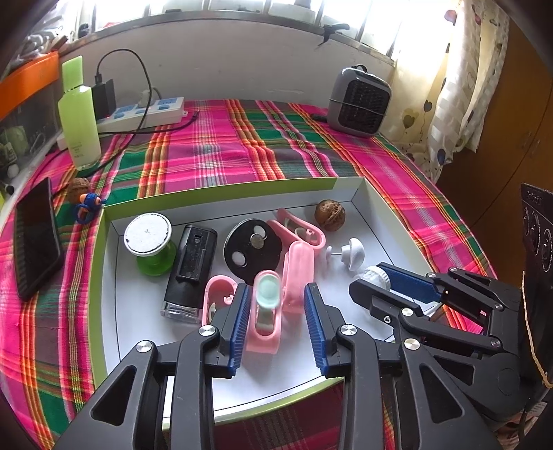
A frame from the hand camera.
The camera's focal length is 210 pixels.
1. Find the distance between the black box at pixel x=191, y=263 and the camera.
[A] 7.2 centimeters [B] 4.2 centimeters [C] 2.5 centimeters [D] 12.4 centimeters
[D] 12.4 centimeters
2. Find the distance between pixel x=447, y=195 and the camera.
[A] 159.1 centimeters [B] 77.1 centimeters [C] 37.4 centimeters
[B] 77.1 centimeters
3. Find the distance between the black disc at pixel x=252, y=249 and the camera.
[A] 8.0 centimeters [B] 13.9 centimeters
[B] 13.9 centimeters
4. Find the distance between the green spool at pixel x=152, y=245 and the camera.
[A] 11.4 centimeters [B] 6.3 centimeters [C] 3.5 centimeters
[A] 11.4 centimeters
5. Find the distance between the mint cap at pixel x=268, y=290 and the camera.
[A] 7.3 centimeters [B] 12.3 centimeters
[B] 12.3 centimeters
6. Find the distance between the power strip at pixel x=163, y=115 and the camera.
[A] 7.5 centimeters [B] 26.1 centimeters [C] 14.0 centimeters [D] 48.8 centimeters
[B] 26.1 centimeters
